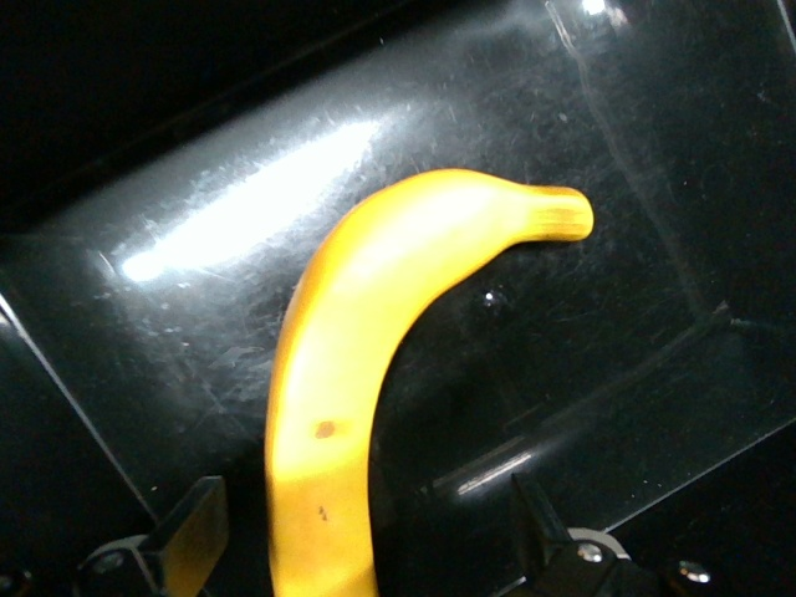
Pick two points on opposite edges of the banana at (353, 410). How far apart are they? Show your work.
Physical size ≈ 13.6 cm
Edge pixels: (270, 554), (491, 176)
Size in the image = sqrt((491 - 270)^2 + (554 - 176)^2) = 438 px
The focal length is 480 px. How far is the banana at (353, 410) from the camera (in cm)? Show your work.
Distance = focal length * physical size / size in the image = 480 * 13.6 / 438 = 14.9 cm
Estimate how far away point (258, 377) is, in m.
0.176
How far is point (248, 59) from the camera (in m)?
0.150
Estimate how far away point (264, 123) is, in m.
0.164
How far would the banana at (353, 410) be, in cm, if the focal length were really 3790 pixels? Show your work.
Distance = focal length * physical size / size in the image = 3790 * 13.6 / 438 = 117.7 cm
